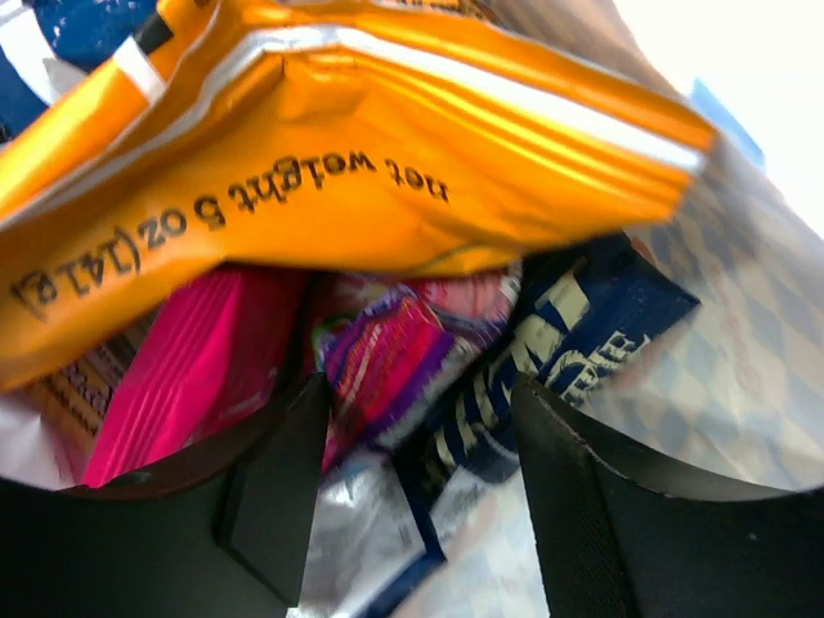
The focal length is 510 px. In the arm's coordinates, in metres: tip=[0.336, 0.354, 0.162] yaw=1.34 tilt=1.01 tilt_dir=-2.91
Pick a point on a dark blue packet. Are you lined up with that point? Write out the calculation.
Dark blue packet: pixel (541, 348)
Spot straight below the gripper: (417, 377)
Gap right in the image ≈ 0.032 m
Gap up in the image ≈ 0.009 m
Image right, in the arm's axes = (cos(yaw), sin(yaw)) = (cos(1.34), sin(1.34)) = (0.229, 0.973)
Image up, in the arm's axes = (-sin(yaw), cos(yaw)) = (-0.973, 0.229)
Move = gap right · image right + gap up · image up = 0.032 · (0.229, 0.973) + 0.009 · (-0.973, 0.229) = (-0.001, 0.033) m
New position = tip + move = (0.336, 0.354) + (-0.001, 0.033) = (0.335, 0.387) m
Distance to move = √((-0.001)² + 0.033²) = 0.033 m
Lined up (within 0.02 m)? 0.033 ≥ 0.02, so no
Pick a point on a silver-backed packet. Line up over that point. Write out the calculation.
Silver-backed packet: pixel (374, 515)
Spot straight below the gripper: (417, 377)
Gap right in the image ≈ -0.017 m
Gap up in the image ≈ -0.045 m
Image right, in the arm's axes = (cos(yaw), sin(yaw)) = (cos(1.34), sin(1.34)) = (0.229, 0.973)
Image up, in the arm's axes = (-sin(yaw), cos(yaw)) = (-0.973, 0.229)
Move = gap right · image right + gap up · image up = -0.017 · (0.229, 0.973) + (-0.045) · (-0.973, 0.229) = (0.040, -0.027) m
New position = tip + move = (0.336, 0.354) + (0.040, -0.027) = (0.376, 0.327) m
Distance to move = √(0.040² + (-0.027)²) = 0.048 m
Lined up already (within 0.02 m)? 0.048 ≥ 0.02, so no
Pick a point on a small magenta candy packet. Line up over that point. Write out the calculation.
Small magenta candy packet: pixel (393, 354)
Spot straight below the gripper: (417, 377)
Gap right in the image ≈ 0.007 m, ignoring height (the point only appears left of the landing spot because of the viewpoint)
Gap up in the image ≈ 0.009 m
Image right, in the arm's axes = (cos(yaw), sin(yaw)) = (cos(1.34), sin(1.34)) = (0.229, 0.973)
Image up, in the arm's axes = (-sin(yaw), cos(yaw)) = (-0.973, 0.229)
Move = gap right · image right + gap up · image up = 0.007 · (0.229, 0.973) + 0.009 · (-0.973, 0.229) = (-0.007, 0.009) m
New position = tip + move = (0.336, 0.354) + (-0.007, 0.009) = (0.329, 0.363) m
Distance to move = √((-0.007)² + 0.009²) = 0.011 m
Lined up already (within 0.02 m)? 0.011 < 0.02, so yes
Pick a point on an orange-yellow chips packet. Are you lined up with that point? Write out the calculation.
Orange-yellow chips packet: pixel (322, 168)
Spot straight below the gripper: (417, 377)
Gap right in the image ≈ 0.008 m, ignoring height (the point only appears left of the landing spot because of the viewpoint)
Gap up in the image ≈ 0.049 m
Image right, in the arm's axes = (cos(yaw), sin(yaw)) = (cos(1.34), sin(1.34)) = (0.229, 0.973)
Image up, in the arm's axes = (-sin(yaw), cos(yaw)) = (-0.973, 0.229)
Move = gap right · image right + gap up · image up = 0.008 · (0.229, 0.973) + 0.049 · (-0.973, 0.229) = (-0.046, 0.019) m
New position = tip + move = (0.336, 0.354) + (-0.046, 0.019) = (0.290, 0.373) m
Distance to move = √((-0.046)² + 0.019²) = 0.050 m
Lined up (within 0.02 m)? 0.050 ≥ 0.02, so no
